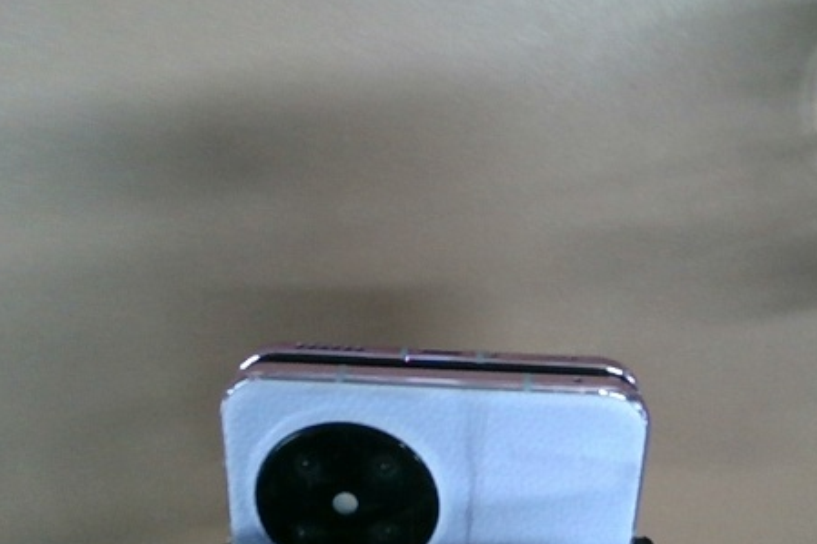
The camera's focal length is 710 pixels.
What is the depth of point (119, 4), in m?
0.196
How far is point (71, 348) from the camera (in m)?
0.230
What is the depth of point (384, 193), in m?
0.218
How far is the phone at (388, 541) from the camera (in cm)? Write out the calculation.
True size ≈ 7.2 cm
Edges: (231, 541), (630, 541)
Size in the image = 630 - 231 = 399 px
Distance = focal length · true size / size in the image = 710 · 7.2 / 399 = 12.8 cm
